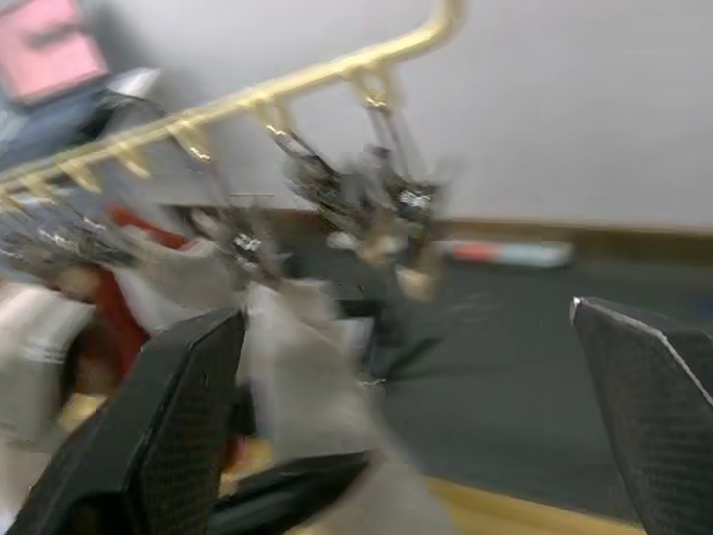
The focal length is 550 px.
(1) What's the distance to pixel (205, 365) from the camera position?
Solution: 3.2 inches
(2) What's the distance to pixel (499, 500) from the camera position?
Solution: 13.5 inches
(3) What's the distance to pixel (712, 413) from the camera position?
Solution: 2.5 inches
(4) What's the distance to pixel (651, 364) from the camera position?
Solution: 3.0 inches
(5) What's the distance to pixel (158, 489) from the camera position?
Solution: 2.5 inches
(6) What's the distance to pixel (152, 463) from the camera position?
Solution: 2.5 inches
